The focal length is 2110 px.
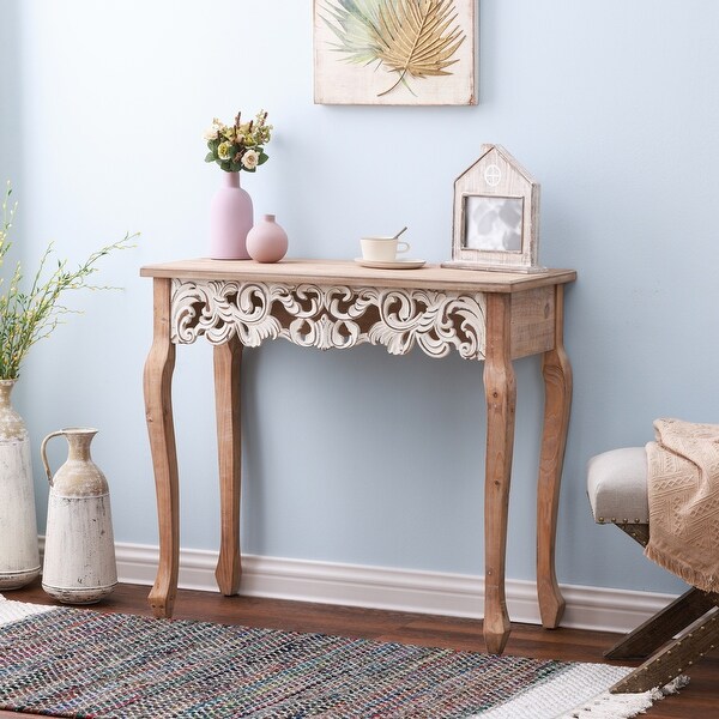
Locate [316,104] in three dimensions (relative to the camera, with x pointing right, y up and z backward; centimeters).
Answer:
(-12, 69, -571)

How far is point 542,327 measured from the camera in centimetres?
519

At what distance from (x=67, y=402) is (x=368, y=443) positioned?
3.42ft

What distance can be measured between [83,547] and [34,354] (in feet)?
2.94

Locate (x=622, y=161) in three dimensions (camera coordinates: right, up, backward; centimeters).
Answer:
(66, 49, -525)

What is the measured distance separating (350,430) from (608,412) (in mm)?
787

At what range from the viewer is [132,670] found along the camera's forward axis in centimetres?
477

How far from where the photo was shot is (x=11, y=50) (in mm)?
6194

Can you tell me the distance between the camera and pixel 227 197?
18.4 feet

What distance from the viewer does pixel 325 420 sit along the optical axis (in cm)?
583

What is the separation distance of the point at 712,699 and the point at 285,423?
1.76 meters

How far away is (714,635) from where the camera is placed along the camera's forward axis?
446cm

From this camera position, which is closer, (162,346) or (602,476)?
(602,476)

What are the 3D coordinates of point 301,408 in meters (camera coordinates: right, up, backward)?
(-0.16, -0.14, -5.86)

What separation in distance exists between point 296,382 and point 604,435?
37.2 inches

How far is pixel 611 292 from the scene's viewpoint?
5.32 metres

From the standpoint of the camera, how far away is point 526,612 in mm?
5503

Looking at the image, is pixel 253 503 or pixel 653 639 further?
pixel 253 503

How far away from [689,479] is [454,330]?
0.75 metres

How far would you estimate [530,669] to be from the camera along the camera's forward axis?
4792 millimetres
